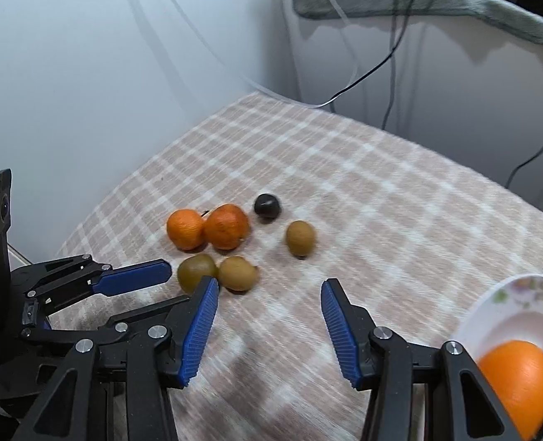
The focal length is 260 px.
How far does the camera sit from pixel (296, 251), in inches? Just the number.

7.7

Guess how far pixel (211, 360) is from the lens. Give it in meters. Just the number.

0.159

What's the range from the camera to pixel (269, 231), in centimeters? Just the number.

22.4

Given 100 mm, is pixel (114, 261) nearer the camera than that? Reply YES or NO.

NO

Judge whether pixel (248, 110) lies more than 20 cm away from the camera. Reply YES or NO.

YES

